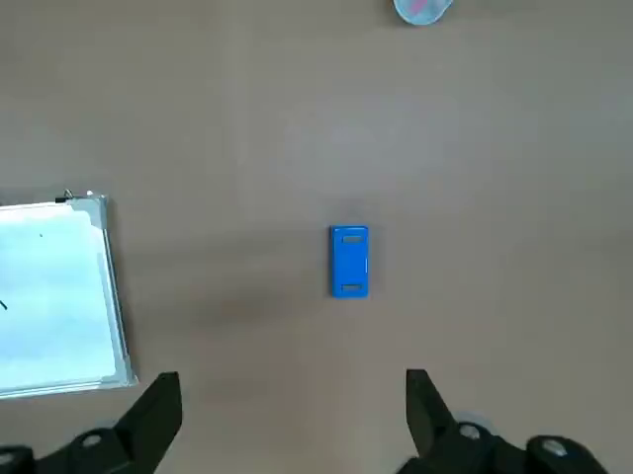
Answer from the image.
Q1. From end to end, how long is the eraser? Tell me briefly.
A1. around 111 millimetres

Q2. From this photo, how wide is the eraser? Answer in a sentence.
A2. It's about 59 millimetres across.

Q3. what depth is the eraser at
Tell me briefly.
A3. 569 millimetres.

